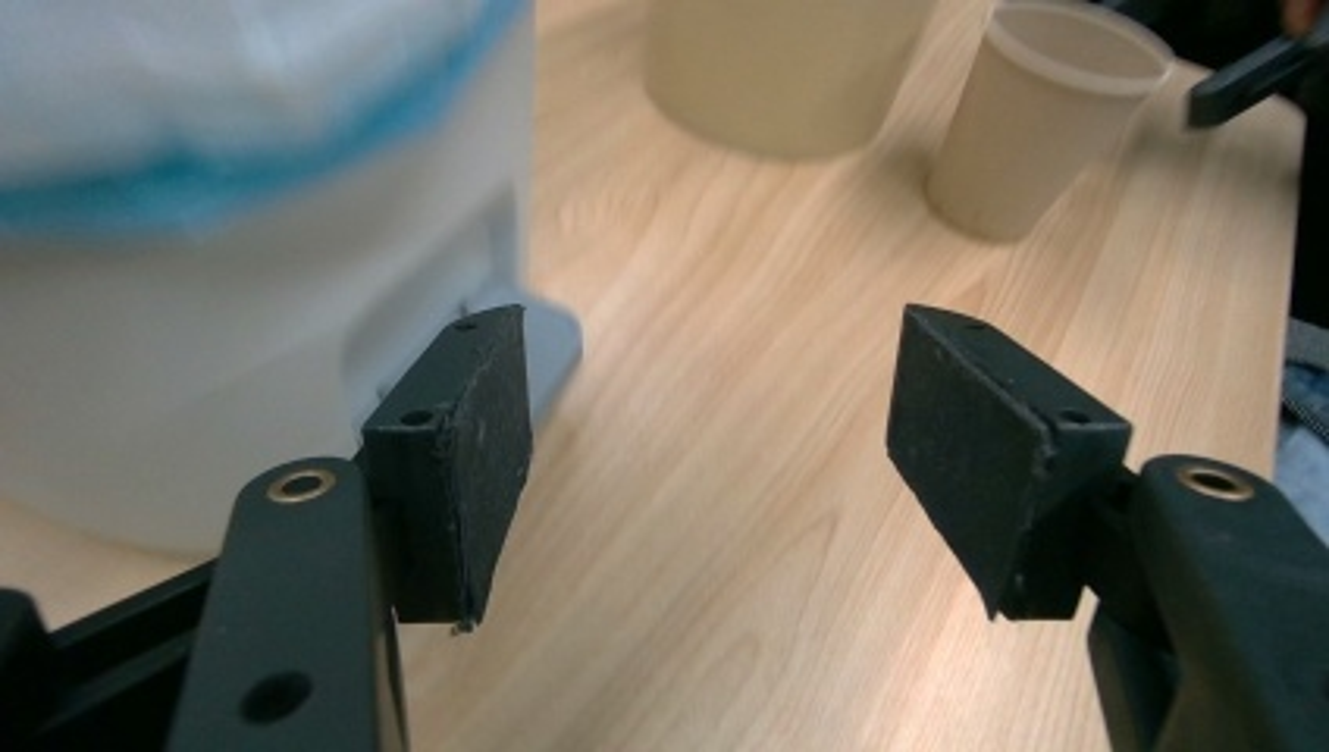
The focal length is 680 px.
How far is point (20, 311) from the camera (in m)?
0.10
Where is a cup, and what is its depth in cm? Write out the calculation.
Pixel: (1076, 54)
Edges: (964, 93), (1107, 148)
Span in pixels = √((1107 - 964)² + (148 - 93)²) = 153 px
Actual span ≈ 6.0 cm
Distance from the camera = focal length × actual span / span in pixels = 680 × 6.0 / 153 = 26.7 cm
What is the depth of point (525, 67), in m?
0.17
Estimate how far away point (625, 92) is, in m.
0.36
